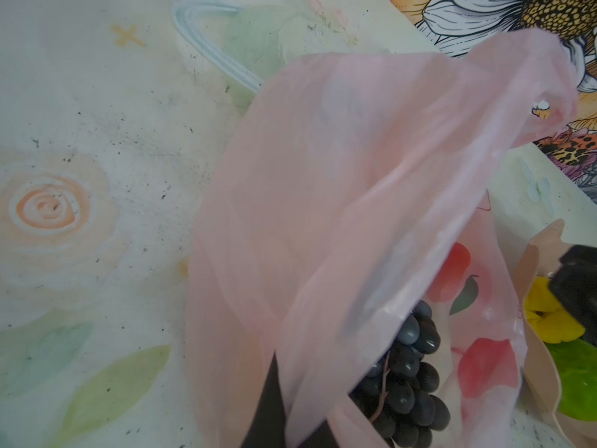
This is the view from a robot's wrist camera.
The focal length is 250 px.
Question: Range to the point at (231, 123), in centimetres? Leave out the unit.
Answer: 20.9

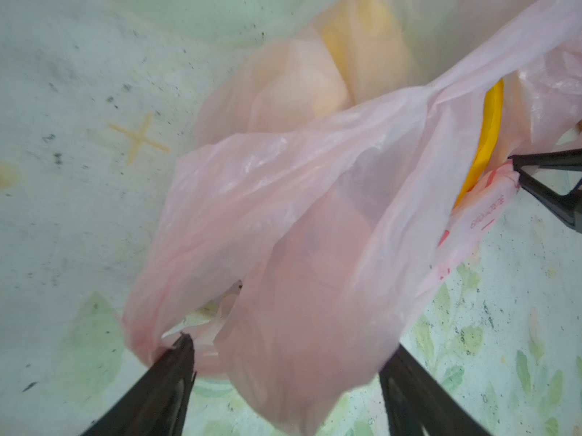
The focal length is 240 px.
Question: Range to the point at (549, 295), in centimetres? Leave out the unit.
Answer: 35.4

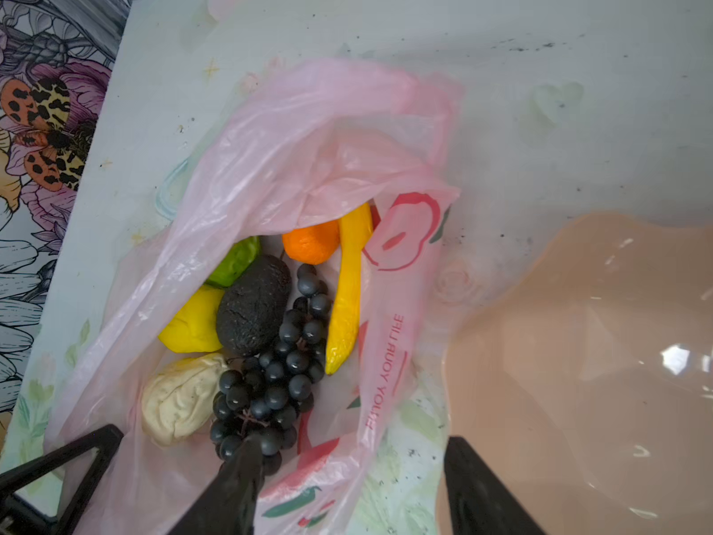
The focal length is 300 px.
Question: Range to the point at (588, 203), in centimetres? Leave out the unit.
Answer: 22.7

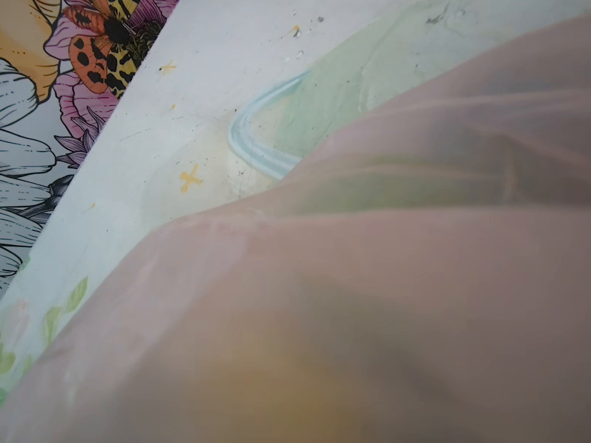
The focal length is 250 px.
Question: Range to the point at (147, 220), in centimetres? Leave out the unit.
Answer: 19.8

